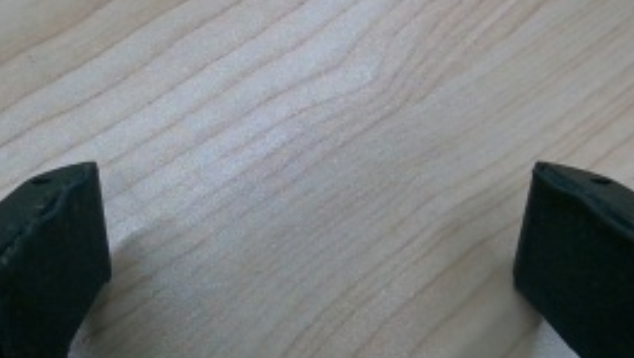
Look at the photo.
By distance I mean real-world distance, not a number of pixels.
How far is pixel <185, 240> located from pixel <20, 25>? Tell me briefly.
Somewhere around 0.069 meters.
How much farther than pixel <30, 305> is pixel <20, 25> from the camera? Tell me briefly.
Something like 0.056 meters.
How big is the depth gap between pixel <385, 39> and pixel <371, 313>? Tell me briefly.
Approximately 0.030 meters.
